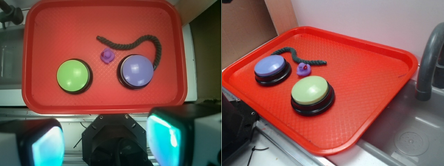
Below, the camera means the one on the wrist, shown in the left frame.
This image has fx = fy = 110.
Report the depth value at the purple button @ (137, 71). (Unit: meters) Just the number.
0.252
Report the depth value at the tiny purple rubber duck @ (107, 55). (Unit: meters) Just the number.
0.263
Report the depth value at the red tray @ (62, 30). (Unit: meters) Just the number.
0.290
Report the depth value at the pale green button @ (73, 76). (Unit: meters) Just the number.
0.252
Report the depth value at the spot at (47, 5). (Unit: meters) Just the number.
0.291
Report the depth value at the spot at (186, 72). (Unit: meters) Just the number.
0.275
The spot at (119, 25) — depth (meters)? Just the number.
0.292
